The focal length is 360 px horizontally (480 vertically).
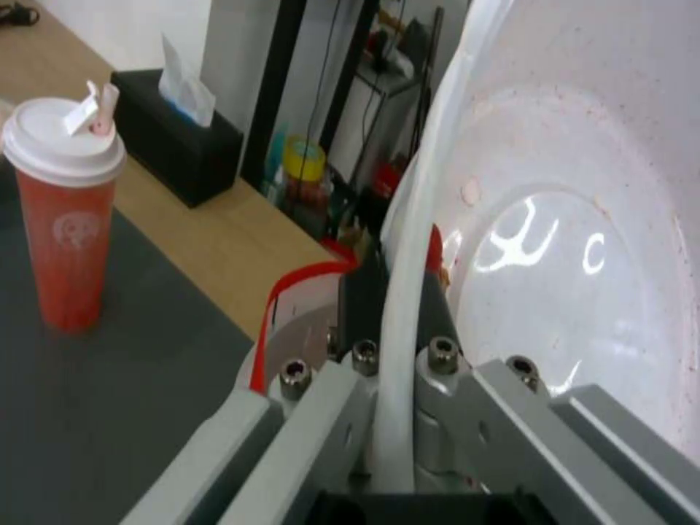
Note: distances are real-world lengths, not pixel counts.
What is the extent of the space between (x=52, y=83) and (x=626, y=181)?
0.91 m

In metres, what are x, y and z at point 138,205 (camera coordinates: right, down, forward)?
(-0.360, -0.072, 0.598)

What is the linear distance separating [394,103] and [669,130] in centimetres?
186.8

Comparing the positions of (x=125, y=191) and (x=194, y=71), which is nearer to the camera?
(x=125, y=191)

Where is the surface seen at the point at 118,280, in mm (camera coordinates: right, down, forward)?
(-324, 20, 493)

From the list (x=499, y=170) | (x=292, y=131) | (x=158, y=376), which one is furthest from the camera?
(x=292, y=131)

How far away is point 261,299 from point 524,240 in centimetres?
47.7

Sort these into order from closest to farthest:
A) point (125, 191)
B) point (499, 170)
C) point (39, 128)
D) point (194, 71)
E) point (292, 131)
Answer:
point (499, 170) < point (39, 128) < point (125, 191) < point (194, 71) < point (292, 131)

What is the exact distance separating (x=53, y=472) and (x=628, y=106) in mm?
509

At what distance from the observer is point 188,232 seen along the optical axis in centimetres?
61.2

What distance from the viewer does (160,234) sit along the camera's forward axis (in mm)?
584

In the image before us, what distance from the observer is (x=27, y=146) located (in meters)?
0.31

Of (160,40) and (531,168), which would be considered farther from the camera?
(160,40)

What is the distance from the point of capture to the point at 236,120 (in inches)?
36.14

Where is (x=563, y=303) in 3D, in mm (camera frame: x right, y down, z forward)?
(113, 17, 186)

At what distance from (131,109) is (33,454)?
440 millimetres

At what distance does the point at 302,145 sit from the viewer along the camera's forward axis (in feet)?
3.36

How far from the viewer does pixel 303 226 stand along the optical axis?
1.02 m

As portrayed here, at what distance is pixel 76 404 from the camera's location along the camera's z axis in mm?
385

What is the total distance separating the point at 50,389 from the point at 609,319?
510mm

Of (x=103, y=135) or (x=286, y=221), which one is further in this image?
(x=286, y=221)

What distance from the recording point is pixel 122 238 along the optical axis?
539 mm

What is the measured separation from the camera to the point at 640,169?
0.588 ft
